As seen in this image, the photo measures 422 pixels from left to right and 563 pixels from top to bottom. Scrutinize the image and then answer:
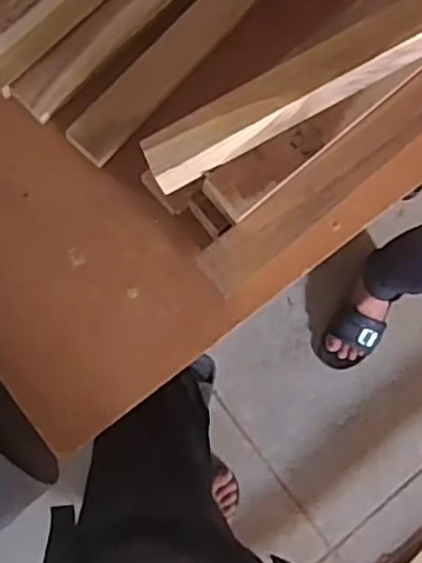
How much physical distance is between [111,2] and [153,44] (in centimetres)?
5.2

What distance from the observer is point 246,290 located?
60.8 centimetres

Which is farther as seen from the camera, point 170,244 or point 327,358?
point 327,358

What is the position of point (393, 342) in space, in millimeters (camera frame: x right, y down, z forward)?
(379, 124, 1455)

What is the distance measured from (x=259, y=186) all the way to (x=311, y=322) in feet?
3.11

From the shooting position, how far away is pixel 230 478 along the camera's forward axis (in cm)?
137.6

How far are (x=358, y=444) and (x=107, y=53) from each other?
3.519 ft

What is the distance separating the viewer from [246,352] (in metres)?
1.41

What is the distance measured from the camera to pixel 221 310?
2.009 ft

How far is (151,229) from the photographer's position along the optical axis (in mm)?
615

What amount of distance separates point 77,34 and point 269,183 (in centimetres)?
24.0

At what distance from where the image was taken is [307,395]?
1.43 meters

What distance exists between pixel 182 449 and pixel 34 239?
0.25 meters

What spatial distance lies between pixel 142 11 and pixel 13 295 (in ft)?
0.93

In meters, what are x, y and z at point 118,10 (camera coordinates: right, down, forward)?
(-0.084, -0.248, 0.612)

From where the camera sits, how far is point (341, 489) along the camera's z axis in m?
1.43

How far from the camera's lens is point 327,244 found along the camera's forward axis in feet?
2.06

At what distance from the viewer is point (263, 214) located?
53.3 centimetres

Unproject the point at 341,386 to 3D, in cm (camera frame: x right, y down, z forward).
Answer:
(26.8, 21.5, 144.2)

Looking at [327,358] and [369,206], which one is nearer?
[369,206]
